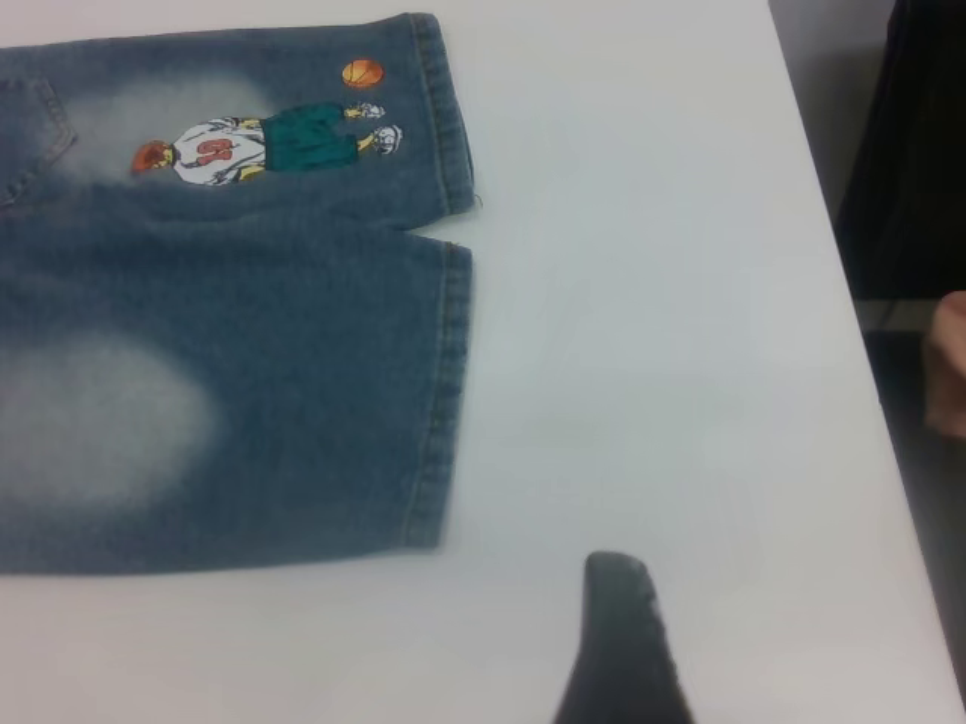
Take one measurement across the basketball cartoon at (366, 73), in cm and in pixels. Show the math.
Real span: about 2.8 cm
Edges: (343, 73), (384, 73)
Span in pixels = 384 - 343 = 41 px
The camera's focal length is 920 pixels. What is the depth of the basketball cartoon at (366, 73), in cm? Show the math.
Distance from the camera = focal length * real span / span in pixels = 920 * 2.8 / 41 = 62.8 cm
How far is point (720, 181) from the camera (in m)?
0.55
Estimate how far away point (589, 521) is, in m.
0.43
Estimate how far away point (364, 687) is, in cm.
40.0
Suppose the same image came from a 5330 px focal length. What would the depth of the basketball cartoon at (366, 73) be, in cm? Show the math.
Distance from the camera = focal length * real span / span in pixels = 5330 * 2.8 / 41 = 364.0 cm
